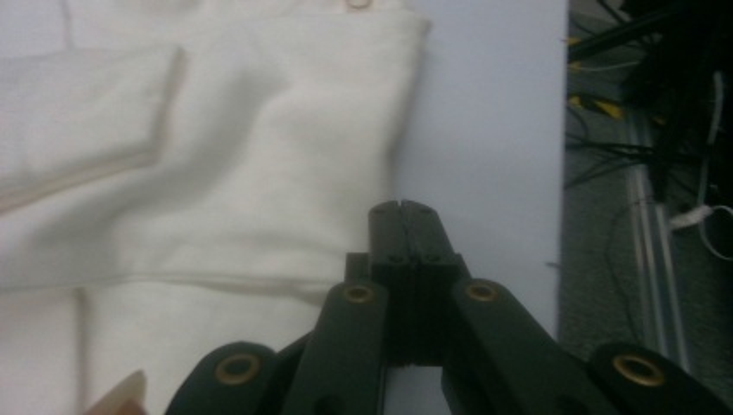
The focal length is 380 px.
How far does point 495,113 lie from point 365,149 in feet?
0.223

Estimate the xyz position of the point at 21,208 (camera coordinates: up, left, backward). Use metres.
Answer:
(0.000, 0.101, -0.109)

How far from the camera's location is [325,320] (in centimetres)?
6.3

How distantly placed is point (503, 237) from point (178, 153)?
11.1cm

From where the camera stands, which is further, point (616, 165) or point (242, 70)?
point (616, 165)

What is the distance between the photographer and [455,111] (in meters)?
0.155

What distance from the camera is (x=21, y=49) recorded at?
14.8cm

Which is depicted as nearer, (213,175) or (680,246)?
(213,175)

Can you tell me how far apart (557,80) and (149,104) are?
0.169m

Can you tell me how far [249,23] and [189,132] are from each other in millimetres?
66

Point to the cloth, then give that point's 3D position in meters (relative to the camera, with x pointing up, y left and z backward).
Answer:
[215, 156], at (0.017, 0.049, -0.123)

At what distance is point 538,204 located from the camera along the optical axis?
136 millimetres

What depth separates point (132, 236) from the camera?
0.366ft

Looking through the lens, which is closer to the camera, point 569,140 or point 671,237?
point 671,237

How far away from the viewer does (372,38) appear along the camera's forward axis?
0.510ft

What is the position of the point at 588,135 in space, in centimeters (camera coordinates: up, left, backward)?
(21.2, -64.4, -107.7)

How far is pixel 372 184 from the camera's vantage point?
10.4cm

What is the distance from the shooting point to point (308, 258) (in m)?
0.096
